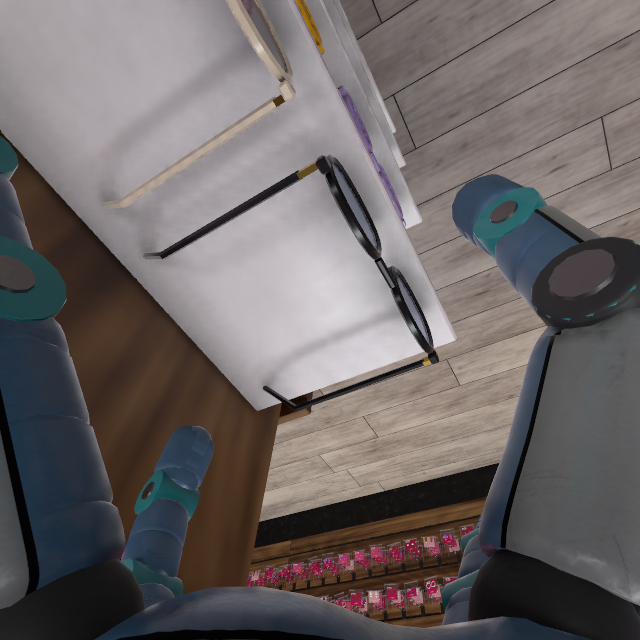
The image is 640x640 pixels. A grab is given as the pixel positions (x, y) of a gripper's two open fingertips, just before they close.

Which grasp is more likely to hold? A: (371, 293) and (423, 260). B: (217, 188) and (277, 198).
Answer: A

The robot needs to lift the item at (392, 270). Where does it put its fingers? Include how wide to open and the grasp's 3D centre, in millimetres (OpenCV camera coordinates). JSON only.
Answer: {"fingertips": [[362, 264], [406, 244]], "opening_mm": 28, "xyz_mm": [37, -37, 246]}

